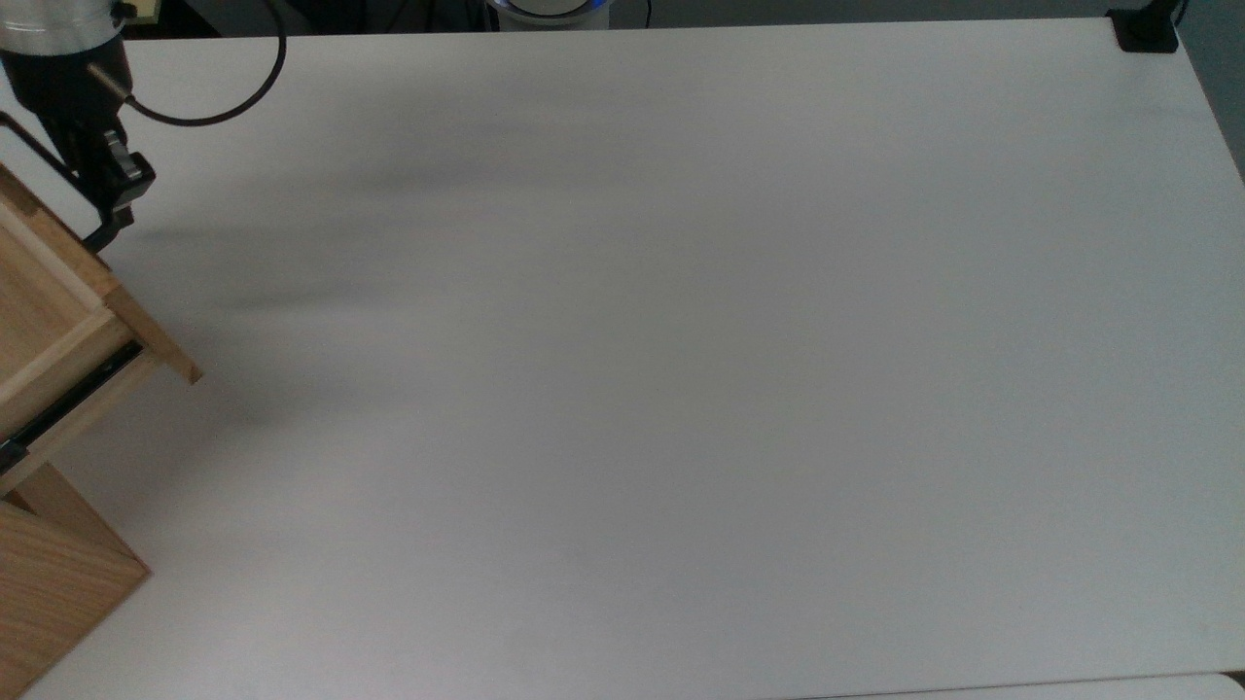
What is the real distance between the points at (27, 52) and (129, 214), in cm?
17.3
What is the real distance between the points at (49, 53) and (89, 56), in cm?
2.9
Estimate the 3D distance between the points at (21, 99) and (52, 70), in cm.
4.2
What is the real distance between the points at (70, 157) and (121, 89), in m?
0.086
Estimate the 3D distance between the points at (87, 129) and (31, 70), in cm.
5.4
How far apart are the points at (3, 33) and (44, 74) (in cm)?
3.3
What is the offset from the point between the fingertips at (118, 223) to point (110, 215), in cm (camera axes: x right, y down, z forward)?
0.6, -0.3, -2.1
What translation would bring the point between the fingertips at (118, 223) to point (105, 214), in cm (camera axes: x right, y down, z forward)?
0.4, -0.3, -2.4
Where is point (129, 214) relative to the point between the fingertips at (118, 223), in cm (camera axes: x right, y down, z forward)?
1.8, -0.5, -1.6
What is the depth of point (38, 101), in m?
0.573
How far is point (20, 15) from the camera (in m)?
0.520
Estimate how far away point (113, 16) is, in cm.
56.2
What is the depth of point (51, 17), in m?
0.527
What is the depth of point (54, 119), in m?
0.584
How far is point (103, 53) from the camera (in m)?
0.575
